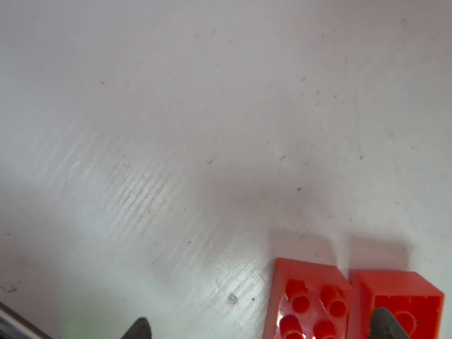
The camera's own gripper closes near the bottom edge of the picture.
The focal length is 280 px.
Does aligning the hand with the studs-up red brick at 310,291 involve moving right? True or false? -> true
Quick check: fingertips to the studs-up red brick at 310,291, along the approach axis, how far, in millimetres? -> 26 mm
